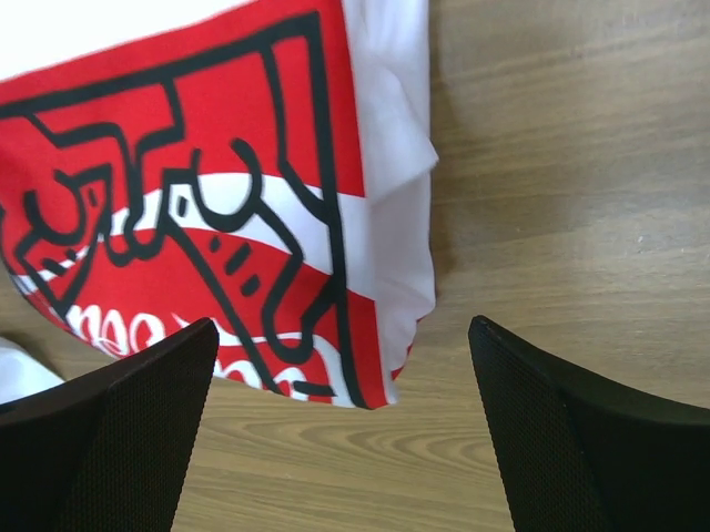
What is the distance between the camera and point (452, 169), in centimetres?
18.8 cm.

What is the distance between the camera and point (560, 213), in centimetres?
17.9 cm.

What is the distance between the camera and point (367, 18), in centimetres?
15.8 cm.

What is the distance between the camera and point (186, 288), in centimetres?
19.9 cm.

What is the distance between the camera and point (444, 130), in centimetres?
18.2 cm.

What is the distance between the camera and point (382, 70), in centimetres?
14.7 cm.

